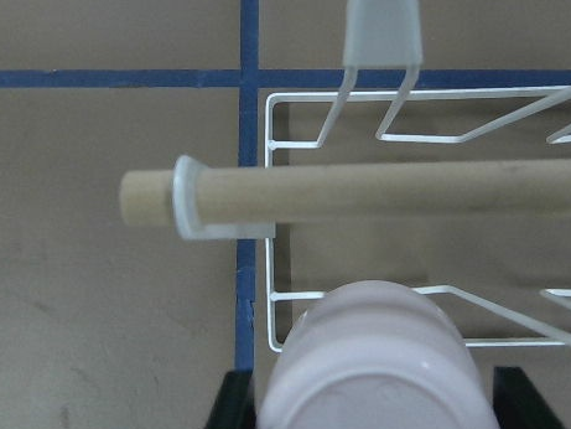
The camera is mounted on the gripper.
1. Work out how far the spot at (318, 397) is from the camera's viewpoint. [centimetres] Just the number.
13.8
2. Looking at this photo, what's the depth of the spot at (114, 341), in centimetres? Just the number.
31.4
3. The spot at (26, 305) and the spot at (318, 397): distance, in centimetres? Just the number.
23.3
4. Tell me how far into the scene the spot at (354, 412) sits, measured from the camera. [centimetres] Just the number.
13.7
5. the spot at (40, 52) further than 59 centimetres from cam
no
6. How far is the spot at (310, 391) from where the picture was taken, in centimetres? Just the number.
13.9
